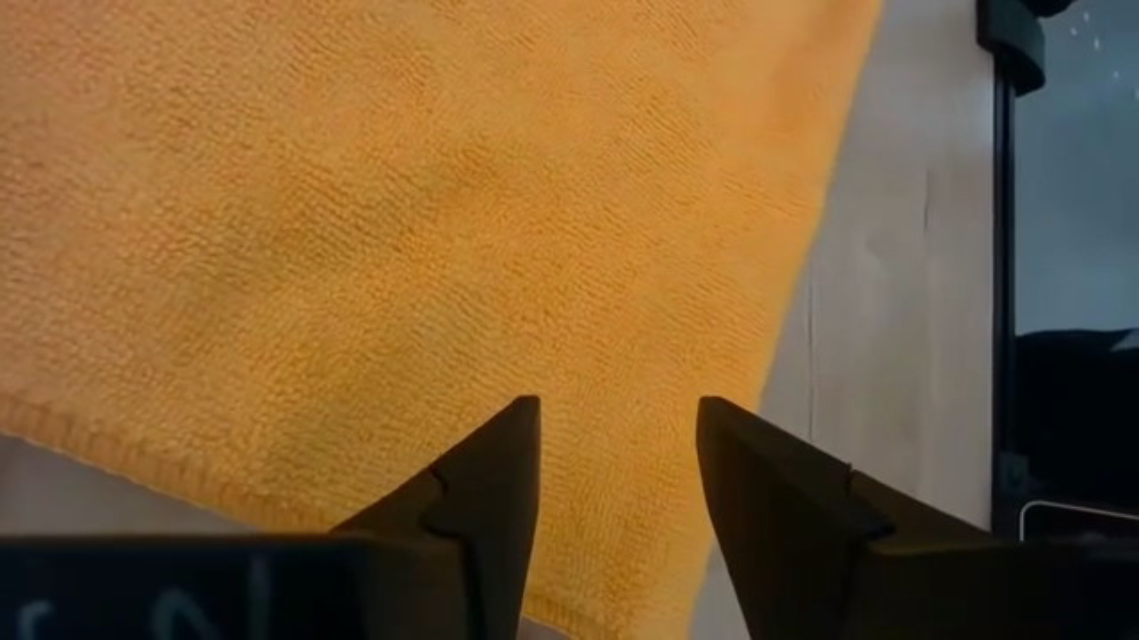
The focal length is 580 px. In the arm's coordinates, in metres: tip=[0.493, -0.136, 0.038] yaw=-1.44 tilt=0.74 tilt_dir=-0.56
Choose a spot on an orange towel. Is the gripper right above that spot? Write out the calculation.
Orange towel: pixel (381, 214)
Going straight down, the gripper lands at: (540, 430)
Gap right in the image ≈ -0.041 m
Gap up in the image ≈ 0.046 m
Image right, in the arm's axes = (cos(yaw), sin(yaw)) = (cos(-1.44), sin(-1.44)) = (0.130, -0.991)
Image up, in the arm's axes = (-sin(yaw), cos(yaw)) = (0.991, 0.130)
Move = gap right * image right + gap up * image up = -0.041 * (0.130, -0.991) + 0.046 * (0.991, 0.130) = (0.040, 0.047) m
Goal = tip + move = (0.493, -0.136) + (0.040, 0.047) = (0.533, -0.089) m
Distance to move = sqrt(0.040^2 + 0.047^2) = 0.062 m
Lined up (within 0.02 m)? 0.062 >= 0.02, so no
